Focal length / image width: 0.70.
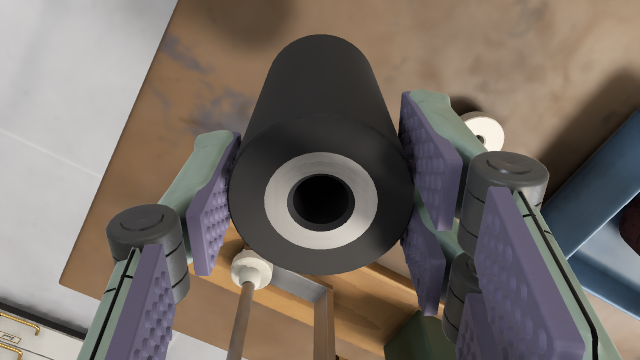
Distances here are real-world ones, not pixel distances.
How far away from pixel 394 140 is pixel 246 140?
0.038 metres

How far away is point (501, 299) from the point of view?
0.070 meters

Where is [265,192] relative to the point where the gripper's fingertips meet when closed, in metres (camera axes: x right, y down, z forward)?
(-0.014, 0.002, -0.012)

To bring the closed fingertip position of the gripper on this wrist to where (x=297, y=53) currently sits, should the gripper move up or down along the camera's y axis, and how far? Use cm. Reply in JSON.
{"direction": "up", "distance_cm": 4.9}

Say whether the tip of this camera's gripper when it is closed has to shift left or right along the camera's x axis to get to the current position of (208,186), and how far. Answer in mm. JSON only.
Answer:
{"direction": "left", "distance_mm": 27}

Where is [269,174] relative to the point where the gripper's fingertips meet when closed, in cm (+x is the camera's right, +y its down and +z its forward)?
(-1.3, -0.2, -1.4)

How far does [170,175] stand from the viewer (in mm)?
302

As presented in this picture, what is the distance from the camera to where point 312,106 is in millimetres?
114

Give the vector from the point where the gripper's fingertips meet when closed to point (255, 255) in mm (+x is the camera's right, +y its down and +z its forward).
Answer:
(-43, 49, 170)

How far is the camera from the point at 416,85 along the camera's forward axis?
0.273m

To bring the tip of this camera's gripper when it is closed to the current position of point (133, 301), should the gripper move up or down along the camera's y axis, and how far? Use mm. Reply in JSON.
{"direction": "down", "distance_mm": 19}

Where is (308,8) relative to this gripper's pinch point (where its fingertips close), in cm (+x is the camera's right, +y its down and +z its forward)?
(-0.6, -9.6, 12.2)

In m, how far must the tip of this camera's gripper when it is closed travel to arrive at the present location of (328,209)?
0.008

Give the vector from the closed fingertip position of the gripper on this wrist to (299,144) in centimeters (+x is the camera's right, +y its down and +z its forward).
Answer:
(-0.5, -1.0, -1.8)

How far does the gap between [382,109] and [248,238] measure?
2.14 inches

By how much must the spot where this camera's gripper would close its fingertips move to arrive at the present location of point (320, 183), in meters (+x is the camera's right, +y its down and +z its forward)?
(0.000, 0.000, 0.015)

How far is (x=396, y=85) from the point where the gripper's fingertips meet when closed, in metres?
0.161

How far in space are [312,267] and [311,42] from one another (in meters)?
0.096

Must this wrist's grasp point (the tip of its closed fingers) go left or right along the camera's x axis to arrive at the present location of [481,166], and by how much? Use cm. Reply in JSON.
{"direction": "right", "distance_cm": 3.2}

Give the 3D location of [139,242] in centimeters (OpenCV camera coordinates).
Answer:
(-3.6, 1.2, 9.0)
